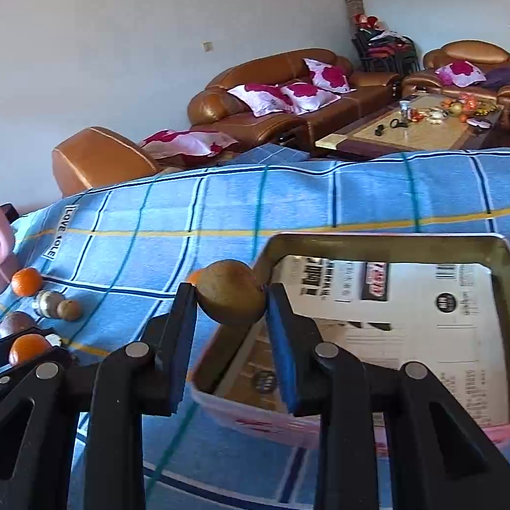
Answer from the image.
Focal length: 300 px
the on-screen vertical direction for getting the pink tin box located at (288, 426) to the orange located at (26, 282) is up
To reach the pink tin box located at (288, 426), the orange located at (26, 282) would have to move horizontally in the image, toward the right.
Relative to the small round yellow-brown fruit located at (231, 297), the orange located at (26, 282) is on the left in the image.
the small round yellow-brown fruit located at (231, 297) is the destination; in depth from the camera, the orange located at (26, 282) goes closer
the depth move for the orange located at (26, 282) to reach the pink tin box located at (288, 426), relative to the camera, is closer
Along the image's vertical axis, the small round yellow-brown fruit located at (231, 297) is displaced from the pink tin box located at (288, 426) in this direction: up.
